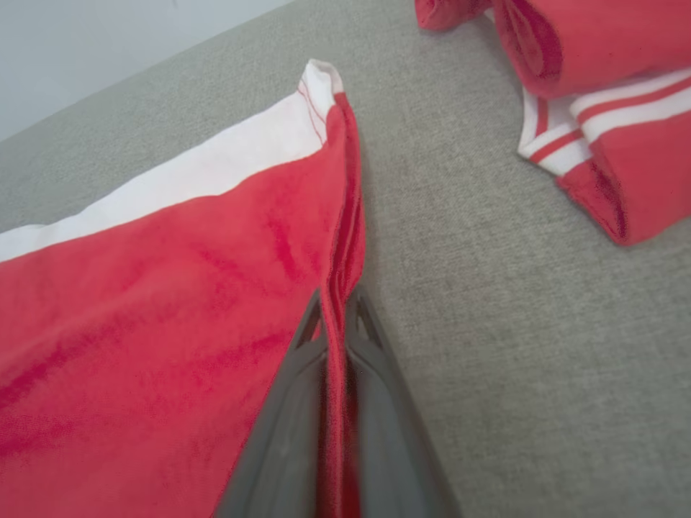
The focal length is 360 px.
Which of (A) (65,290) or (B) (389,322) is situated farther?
(A) (65,290)

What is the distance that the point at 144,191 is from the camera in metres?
0.185

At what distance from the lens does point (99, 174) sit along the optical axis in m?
0.222

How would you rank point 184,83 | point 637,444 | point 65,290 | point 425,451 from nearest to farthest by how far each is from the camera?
point 425,451 → point 637,444 → point 65,290 → point 184,83

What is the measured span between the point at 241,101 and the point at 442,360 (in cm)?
18.3

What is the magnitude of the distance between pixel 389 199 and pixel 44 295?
16.3 cm

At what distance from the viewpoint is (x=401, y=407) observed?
65 mm

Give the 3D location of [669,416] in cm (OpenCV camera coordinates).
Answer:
(7.9, 3.8, 7.9)

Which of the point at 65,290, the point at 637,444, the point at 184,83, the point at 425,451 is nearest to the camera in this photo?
the point at 425,451

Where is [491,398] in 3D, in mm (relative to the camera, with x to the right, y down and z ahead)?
(40, 38, 93)

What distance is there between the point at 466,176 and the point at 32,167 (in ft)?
1.031

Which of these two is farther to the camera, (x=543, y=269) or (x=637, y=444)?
(x=543, y=269)

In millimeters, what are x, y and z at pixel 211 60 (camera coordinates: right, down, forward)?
(-94, -140, 260)

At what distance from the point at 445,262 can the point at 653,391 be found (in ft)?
0.211

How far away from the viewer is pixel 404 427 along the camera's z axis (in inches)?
2.43

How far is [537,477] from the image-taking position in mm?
82

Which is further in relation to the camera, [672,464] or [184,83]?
[184,83]

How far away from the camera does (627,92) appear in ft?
0.339

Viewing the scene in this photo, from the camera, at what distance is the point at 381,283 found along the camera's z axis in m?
0.119

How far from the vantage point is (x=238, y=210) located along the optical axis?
0.148m

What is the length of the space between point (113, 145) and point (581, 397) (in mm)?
282

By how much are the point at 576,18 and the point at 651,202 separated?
0.059m

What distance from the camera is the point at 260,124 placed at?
178 mm
